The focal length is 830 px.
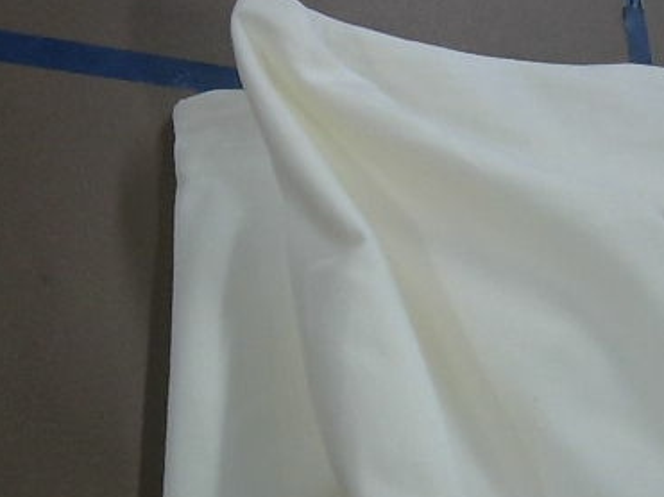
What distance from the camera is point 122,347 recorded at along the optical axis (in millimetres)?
222

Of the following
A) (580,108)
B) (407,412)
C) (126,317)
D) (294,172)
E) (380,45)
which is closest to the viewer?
(407,412)

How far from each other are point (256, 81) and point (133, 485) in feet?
0.35

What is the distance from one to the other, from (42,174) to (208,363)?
0.228 feet

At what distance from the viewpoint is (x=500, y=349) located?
22.4 centimetres

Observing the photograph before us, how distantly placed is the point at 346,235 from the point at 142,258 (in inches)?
2.58

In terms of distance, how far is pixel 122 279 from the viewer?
0.746 feet

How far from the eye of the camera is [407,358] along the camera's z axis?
0.19 meters

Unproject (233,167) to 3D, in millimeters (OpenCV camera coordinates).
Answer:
(-28, -23, 235)

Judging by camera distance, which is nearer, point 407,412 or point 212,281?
point 407,412

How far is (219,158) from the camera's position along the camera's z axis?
0.24 m

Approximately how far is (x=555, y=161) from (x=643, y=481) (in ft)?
0.32

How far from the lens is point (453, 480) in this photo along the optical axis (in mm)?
181

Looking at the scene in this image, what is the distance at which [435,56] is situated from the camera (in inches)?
10.08

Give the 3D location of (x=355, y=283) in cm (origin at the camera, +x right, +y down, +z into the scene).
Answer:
(0.5, 0.8, 19.2)

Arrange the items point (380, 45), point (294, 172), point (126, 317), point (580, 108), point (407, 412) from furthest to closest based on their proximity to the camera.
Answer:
point (580, 108) → point (380, 45) → point (126, 317) → point (294, 172) → point (407, 412)

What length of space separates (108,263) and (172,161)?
35mm

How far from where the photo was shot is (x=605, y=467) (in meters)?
0.23

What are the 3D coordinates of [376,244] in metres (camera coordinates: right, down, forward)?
(0.011, -0.001, 0.199)

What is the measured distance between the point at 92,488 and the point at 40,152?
9.1 cm

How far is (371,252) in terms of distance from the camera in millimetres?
196

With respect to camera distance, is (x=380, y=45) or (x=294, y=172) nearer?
(x=294, y=172)

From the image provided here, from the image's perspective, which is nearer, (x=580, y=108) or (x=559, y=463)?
(x=559, y=463)
